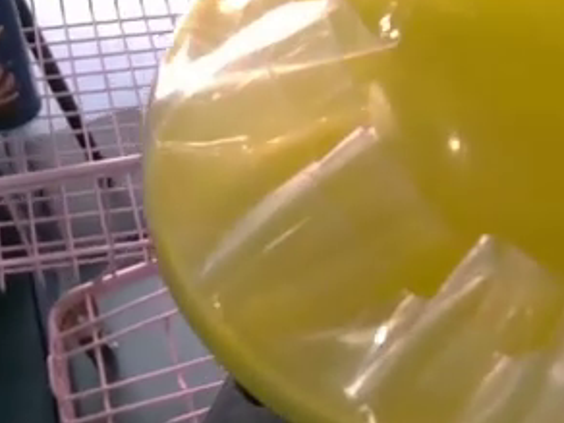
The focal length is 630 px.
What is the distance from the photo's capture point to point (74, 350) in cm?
102.8

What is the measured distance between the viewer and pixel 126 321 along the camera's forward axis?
1124 mm

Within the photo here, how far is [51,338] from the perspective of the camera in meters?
1.00

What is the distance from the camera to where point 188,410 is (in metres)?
1.02

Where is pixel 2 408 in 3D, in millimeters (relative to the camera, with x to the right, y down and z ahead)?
(-377, 275, 949)

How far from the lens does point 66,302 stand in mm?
1051

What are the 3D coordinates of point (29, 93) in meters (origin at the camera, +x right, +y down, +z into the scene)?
(-0.201, -0.095, 0.572)

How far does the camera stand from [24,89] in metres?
0.57

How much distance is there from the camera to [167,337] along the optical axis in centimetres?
110.5

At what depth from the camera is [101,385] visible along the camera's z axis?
1.05 m

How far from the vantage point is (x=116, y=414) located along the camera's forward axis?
1.00 meters
